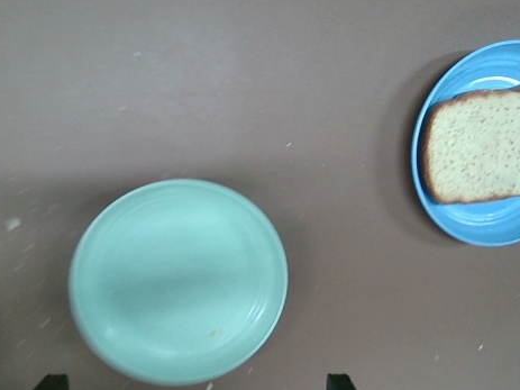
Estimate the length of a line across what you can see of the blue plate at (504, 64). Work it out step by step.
Actual size ≈ 20.1 cm
Edges: (497, 43), (497, 245)
Size in pixels = 245 − 43 = 202 px
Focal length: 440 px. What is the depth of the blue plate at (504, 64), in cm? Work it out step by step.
Depth = focal length × actual size / size in pixels = 440 × 20.1 / 202 = 43.8 cm
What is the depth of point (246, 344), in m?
0.44
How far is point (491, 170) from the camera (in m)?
0.43
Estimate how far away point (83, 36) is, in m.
0.37
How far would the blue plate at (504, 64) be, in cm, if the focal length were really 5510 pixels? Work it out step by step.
Depth = focal length × actual size / size in pixels = 5510 × 20.1 / 202 = 548.3 cm
